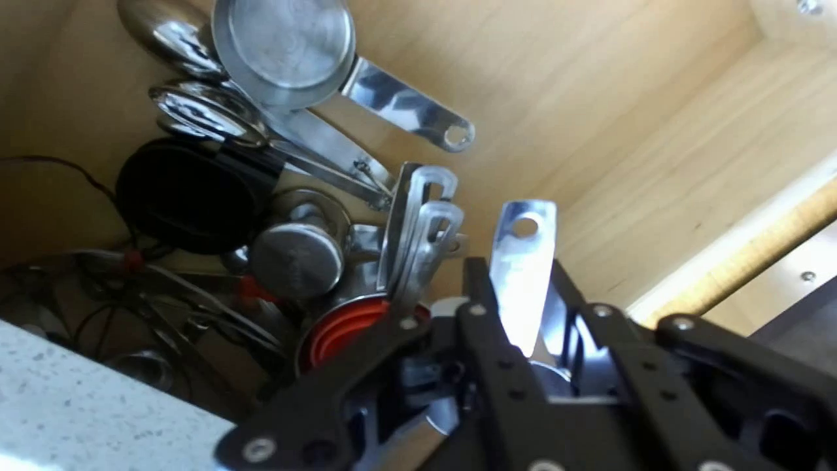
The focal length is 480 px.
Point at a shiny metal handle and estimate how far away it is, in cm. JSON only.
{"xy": [373, 89], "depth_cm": 20.2}
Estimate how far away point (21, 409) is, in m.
0.13
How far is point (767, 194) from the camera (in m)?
0.20
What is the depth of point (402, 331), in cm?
11.5
